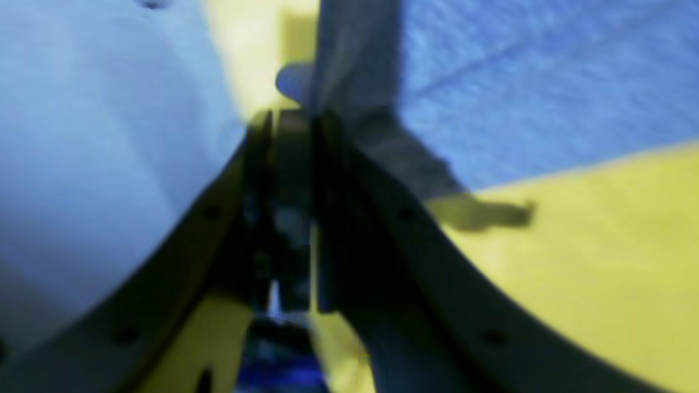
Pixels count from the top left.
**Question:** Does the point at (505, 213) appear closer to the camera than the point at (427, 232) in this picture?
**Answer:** no

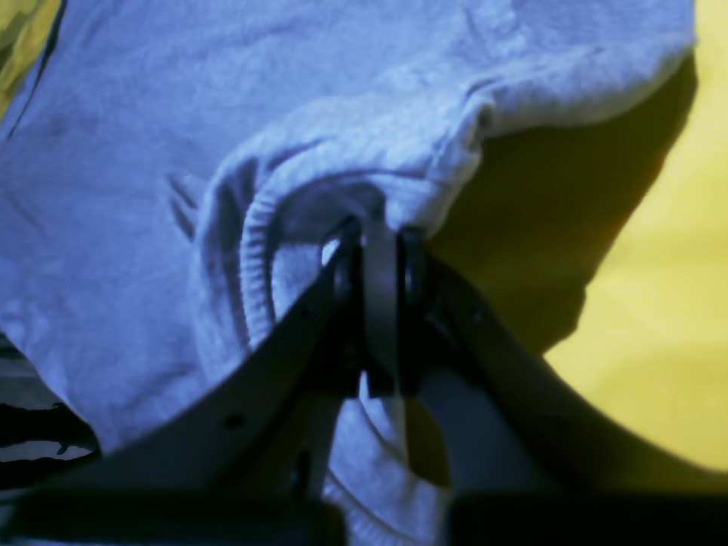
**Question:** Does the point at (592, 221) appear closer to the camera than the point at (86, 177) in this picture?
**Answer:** yes

